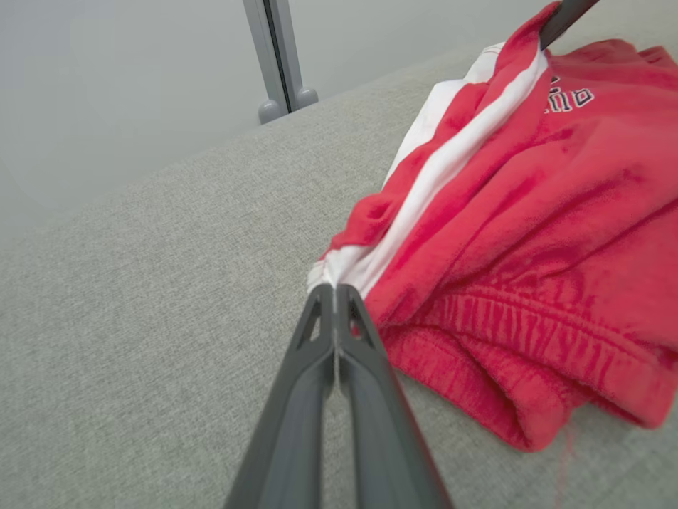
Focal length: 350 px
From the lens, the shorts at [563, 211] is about 10.8cm away.
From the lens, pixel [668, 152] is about 10.9cm away.
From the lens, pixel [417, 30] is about 66.0cm away.
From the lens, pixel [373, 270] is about 11.7cm away.
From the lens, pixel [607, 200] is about 10.6cm away.
